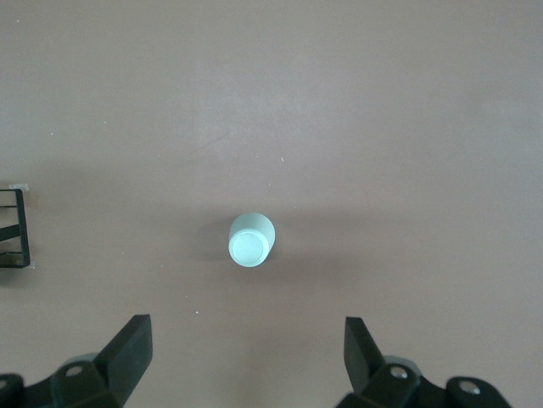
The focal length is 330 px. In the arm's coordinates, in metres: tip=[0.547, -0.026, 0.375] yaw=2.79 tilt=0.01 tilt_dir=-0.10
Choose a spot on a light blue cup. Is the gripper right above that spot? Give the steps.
Light blue cup: pixel (251, 229)
Spot straight below the gripper: (267, 214)
Error right in the image ~ -0.020 m
Error up in the image ~ -0.009 m
Image right, in the arm's axes = (cos(yaw), sin(yaw)) = (cos(2.79), sin(2.79)) = (-0.939, 0.344)
Image up, in the arm's axes = (-sin(yaw), cos(yaw)) = (-0.344, -0.939)
Move = error right * image right + error up * image up = -0.020 * (-0.939, 0.344) + (-0.009) * (-0.344, -0.939) = (0.022, 0.002) m
Goal = tip + move = (0.547, -0.026) + (0.022, 0.002) = (0.569, -0.024) m
Distance to move = sqrt(0.022**2 + 0.002**2) = 0.022 m
Lined up (within 0.02 m)? 0.022 >= 0.02, so no
